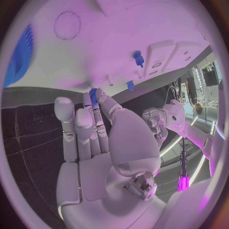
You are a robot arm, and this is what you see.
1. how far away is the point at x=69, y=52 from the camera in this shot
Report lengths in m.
0.050 m.
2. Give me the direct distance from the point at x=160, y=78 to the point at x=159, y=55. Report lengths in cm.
21.7 cm.
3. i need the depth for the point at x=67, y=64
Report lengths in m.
0.062 m.
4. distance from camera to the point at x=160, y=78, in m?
0.242 m.
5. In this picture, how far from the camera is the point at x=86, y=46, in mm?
53 mm.
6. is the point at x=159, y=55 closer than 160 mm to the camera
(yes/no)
Yes.
